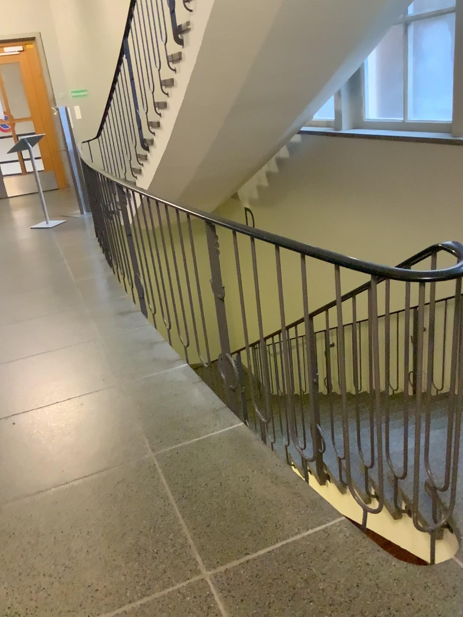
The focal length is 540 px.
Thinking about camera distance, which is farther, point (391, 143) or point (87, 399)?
point (391, 143)

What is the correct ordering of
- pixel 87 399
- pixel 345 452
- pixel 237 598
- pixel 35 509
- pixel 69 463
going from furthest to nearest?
1. pixel 87 399
2. pixel 69 463
3. pixel 35 509
4. pixel 345 452
5. pixel 237 598

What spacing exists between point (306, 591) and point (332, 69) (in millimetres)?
3801

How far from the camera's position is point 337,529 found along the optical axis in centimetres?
177

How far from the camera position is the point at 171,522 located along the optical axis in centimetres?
189

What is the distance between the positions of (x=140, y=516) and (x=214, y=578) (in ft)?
1.31

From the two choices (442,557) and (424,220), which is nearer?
(442,557)

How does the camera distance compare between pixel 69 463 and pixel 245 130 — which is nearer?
pixel 69 463

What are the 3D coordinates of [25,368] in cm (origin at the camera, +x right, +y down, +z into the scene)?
(-120, 35, 314)

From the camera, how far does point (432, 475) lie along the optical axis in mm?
2184

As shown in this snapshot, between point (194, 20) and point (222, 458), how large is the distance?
287cm

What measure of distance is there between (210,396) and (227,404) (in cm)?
14

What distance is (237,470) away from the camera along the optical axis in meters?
2.12

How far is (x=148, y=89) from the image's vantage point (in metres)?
4.78

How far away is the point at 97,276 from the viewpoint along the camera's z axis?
4.61 meters

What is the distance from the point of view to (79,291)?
14.1 ft

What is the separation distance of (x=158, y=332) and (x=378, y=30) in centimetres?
263

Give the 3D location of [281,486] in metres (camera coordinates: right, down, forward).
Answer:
(0.18, 0.65, 2.00)

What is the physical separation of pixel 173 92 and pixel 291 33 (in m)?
1.15

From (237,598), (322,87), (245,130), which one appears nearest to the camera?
(237,598)

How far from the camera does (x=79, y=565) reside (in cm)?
176

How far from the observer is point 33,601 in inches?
65.1

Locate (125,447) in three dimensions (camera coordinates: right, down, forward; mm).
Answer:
(-455, 598, 2326)
